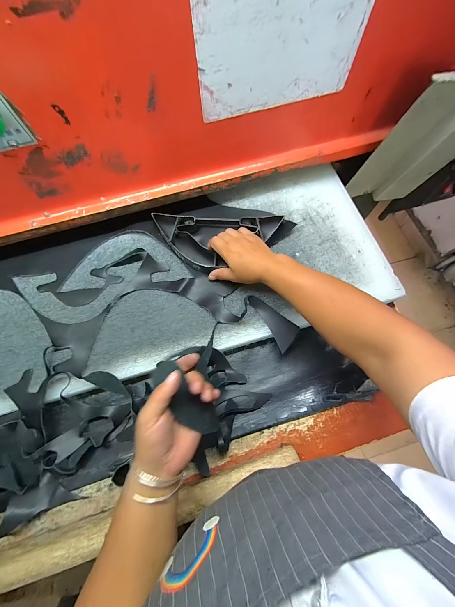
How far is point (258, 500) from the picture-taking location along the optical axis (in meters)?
0.229

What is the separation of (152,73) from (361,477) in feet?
1.699

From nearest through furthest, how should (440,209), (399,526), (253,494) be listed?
(399,526), (253,494), (440,209)

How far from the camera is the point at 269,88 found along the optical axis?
0.378m

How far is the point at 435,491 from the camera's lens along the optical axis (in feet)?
0.636

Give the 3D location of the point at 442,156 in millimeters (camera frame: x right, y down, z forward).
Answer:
(442, -301, 501)

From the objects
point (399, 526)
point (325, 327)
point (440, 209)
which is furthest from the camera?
point (440, 209)

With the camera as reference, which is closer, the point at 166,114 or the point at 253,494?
the point at 253,494

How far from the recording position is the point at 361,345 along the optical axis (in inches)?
12.39

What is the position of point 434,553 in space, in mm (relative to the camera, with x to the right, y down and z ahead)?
(132, 159, 155)

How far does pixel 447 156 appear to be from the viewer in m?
0.498

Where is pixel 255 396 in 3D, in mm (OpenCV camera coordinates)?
(51, 168, 439)

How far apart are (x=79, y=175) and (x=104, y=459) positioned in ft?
1.568

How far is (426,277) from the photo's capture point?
1626 mm

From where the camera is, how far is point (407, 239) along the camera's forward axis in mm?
1693

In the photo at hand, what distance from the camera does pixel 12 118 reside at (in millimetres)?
318

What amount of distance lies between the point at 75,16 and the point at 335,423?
0.637 meters

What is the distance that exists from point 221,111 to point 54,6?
217 millimetres

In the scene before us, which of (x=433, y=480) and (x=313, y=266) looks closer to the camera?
(x=433, y=480)

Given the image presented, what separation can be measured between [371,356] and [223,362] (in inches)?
9.54

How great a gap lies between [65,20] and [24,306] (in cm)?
43.6

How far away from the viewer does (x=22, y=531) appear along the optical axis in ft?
1.213

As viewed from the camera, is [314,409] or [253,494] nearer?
[253,494]
